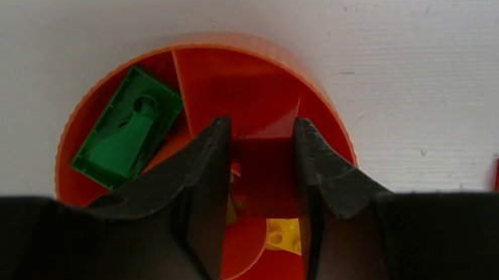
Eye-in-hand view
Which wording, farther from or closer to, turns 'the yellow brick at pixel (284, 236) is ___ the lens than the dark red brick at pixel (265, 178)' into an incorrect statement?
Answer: Closer to.
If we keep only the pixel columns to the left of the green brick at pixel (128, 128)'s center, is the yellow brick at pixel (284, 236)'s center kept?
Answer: No.
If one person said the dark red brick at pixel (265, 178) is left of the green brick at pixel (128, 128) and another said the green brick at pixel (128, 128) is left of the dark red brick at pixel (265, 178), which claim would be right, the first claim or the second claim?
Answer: The second claim.
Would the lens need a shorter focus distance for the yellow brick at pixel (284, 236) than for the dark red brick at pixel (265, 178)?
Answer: No.
